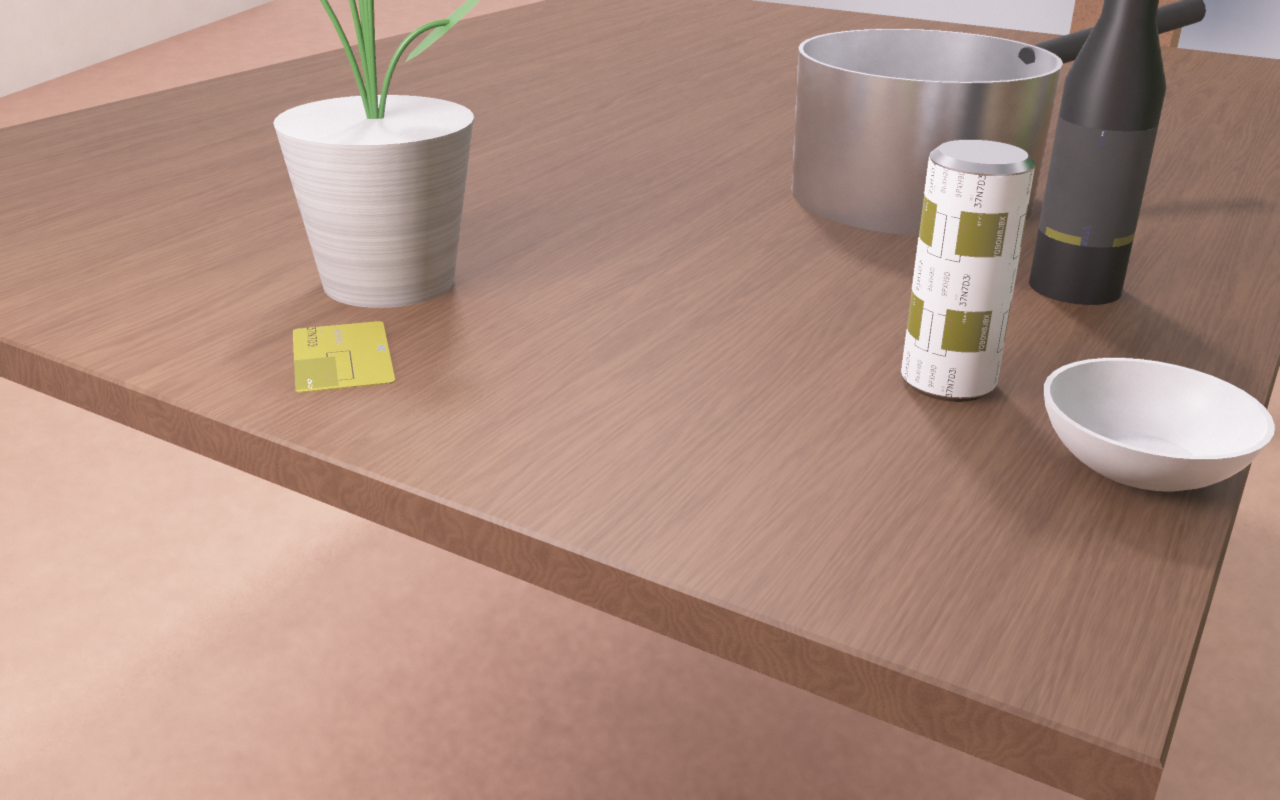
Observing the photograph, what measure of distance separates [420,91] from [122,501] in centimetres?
79.4

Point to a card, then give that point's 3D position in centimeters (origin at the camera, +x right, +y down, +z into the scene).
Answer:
[341,357], at (-17.3, -2.5, 69.7)

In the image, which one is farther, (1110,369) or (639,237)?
(639,237)

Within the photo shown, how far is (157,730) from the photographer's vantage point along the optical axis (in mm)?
1287

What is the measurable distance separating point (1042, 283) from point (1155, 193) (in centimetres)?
27.9

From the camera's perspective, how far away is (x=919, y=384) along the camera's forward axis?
26.10 inches

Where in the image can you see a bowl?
(1155, 422)

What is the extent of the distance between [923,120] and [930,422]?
0.309 m

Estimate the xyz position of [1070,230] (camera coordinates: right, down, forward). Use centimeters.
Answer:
(27.6, -10.9, 77.0)

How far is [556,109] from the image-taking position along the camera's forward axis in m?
1.220

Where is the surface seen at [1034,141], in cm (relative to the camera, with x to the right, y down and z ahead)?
(29.4, -19.3, 89.6)

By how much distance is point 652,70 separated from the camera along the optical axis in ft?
4.551

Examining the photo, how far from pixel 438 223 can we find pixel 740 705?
0.777m

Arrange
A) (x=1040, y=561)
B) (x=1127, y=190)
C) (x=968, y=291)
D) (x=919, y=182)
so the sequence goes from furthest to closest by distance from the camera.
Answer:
(x=919, y=182) > (x=1127, y=190) > (x=968, y=291) > (x=1040, y=561)

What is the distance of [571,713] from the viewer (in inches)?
52.01

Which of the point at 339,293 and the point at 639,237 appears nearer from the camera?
the point at 339,293

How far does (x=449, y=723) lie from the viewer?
1304mm

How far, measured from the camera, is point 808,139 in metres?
0.930

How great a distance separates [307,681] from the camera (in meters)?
1.360
